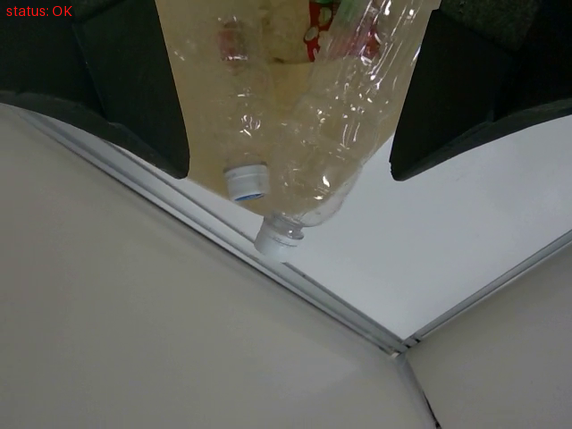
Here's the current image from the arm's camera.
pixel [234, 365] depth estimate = 449 mm
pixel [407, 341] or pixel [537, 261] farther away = pixel [407, 341]
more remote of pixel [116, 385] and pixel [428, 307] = pixel [428, 307]
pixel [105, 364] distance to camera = 323 mm
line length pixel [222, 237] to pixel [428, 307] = 505 mm
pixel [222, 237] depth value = 610 mm
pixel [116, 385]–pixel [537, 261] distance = 840 mm
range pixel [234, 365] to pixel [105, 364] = 173 mm
